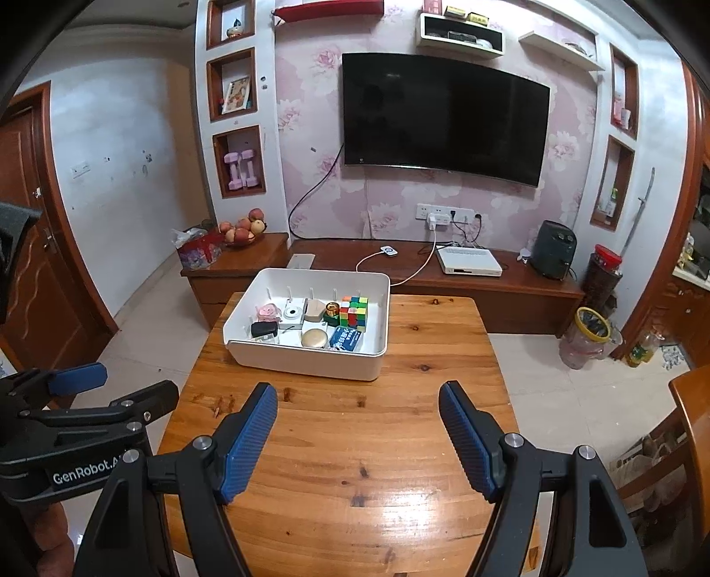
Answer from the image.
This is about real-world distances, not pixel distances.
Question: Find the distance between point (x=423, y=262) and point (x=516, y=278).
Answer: 51 cm.

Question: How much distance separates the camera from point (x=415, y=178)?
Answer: 127 cm.

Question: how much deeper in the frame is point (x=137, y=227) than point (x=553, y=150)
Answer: 60 cm.

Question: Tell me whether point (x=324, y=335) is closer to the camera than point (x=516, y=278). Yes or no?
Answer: Yes.

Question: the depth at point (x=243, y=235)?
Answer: 120 cm.

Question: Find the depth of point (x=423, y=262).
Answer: 134 cm.

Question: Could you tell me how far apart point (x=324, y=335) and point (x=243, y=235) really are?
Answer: 94 cm.

